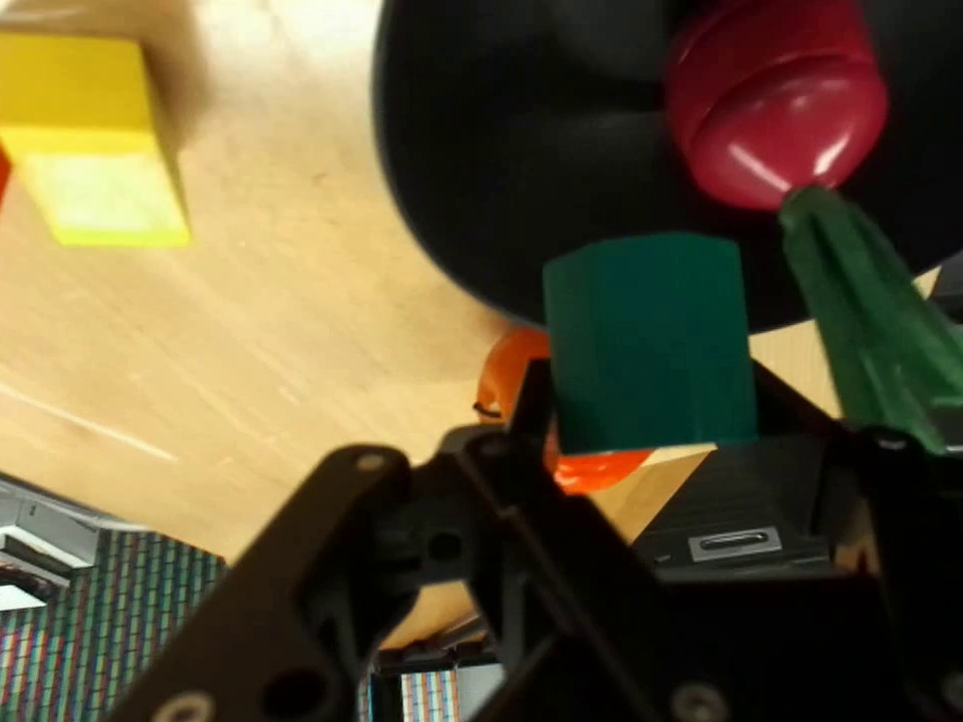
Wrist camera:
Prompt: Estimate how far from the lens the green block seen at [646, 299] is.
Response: about 141 mm

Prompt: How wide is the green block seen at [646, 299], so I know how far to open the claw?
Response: about 39 mm

